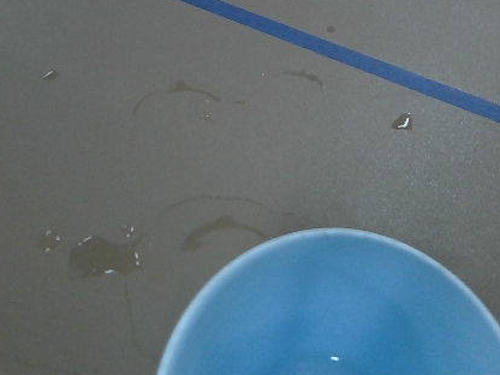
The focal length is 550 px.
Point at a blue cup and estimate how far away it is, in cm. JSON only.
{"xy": [323, 314], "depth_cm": 16.3}
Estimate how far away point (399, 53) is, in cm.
27.9
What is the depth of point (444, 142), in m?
0.248
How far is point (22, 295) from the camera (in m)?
0.204
